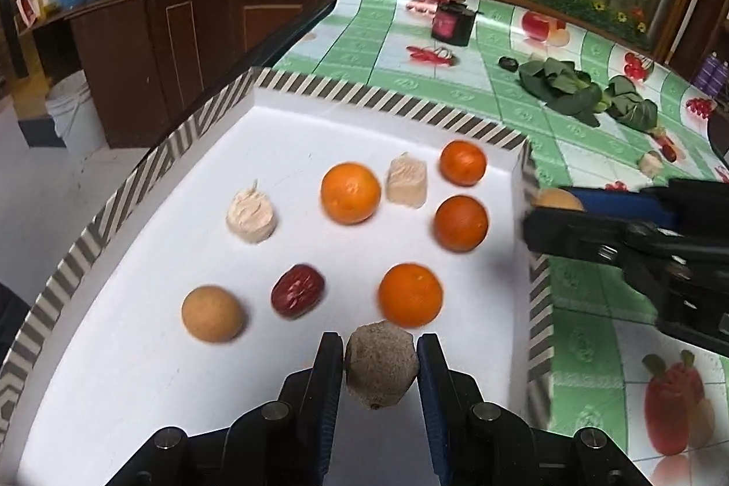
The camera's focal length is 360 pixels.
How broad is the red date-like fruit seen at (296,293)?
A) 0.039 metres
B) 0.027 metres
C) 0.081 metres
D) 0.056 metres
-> B
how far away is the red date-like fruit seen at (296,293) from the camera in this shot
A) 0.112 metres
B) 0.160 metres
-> B
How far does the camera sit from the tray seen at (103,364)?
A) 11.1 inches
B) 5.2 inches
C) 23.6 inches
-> B
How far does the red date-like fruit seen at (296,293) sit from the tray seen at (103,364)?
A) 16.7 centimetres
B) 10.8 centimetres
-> B
